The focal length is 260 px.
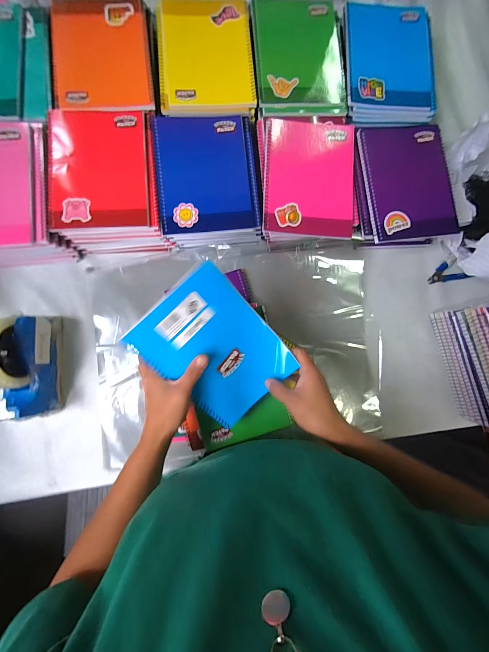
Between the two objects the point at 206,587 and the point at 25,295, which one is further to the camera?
the point at 25,295

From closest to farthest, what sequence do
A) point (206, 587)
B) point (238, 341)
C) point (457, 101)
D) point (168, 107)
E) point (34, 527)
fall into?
point (206, 587) → point (238, 341) → point (168, 107) → point (457, 101) → point (34, 527)

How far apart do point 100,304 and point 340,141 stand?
1.643 feet

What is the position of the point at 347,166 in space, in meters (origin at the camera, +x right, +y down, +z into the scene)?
(0.173, -0.267, 0.443)

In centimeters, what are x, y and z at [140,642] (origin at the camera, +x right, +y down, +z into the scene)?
(-6.0, 18.4, 15.4)

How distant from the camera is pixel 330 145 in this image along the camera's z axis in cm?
44.2

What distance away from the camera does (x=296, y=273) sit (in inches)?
19.48

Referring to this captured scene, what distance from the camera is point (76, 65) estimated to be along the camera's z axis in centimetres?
43.0

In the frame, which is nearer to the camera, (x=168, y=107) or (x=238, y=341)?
(x=238, y=341)

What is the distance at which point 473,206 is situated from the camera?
0.496 meters

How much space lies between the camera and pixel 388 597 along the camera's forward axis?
0.148 metres

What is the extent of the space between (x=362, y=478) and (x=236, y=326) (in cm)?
21.9

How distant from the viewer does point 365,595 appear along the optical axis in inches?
6.01

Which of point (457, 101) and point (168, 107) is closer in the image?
point (168, 107)

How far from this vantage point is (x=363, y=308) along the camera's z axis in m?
0.494

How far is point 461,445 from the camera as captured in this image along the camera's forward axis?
2.318ft

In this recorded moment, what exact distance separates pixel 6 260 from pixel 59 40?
37.3cm

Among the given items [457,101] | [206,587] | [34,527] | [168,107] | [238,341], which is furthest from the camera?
[34,527]

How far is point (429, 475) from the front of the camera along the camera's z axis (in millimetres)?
309

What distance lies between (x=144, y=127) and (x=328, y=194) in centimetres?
31.8

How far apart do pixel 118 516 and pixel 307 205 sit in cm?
49.5

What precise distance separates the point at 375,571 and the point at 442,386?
0.439 meters

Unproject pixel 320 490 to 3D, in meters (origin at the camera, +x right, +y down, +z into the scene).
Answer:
(0.065, 0.140, 0.225)
